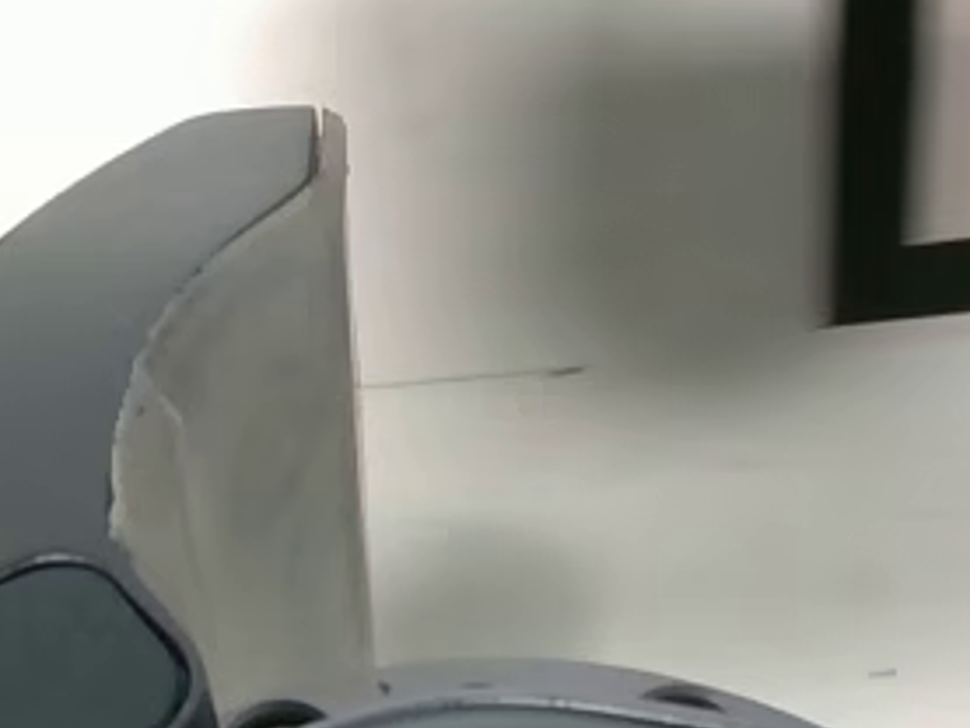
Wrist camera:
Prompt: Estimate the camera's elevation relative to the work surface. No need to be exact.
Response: 9 inches

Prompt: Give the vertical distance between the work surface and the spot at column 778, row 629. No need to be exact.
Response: 0 inches

